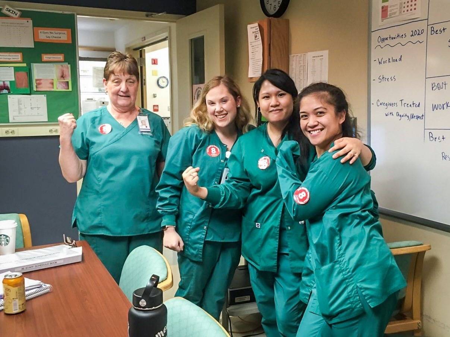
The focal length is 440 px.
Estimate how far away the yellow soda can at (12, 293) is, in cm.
118.8
